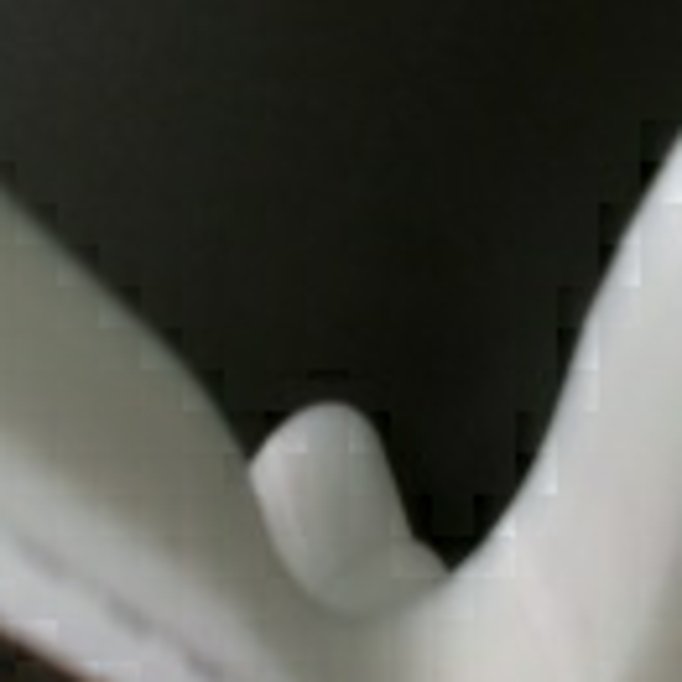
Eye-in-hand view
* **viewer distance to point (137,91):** 9.4 centimetres
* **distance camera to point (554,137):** 10.2 centimetres
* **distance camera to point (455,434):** 10.6 centimetres
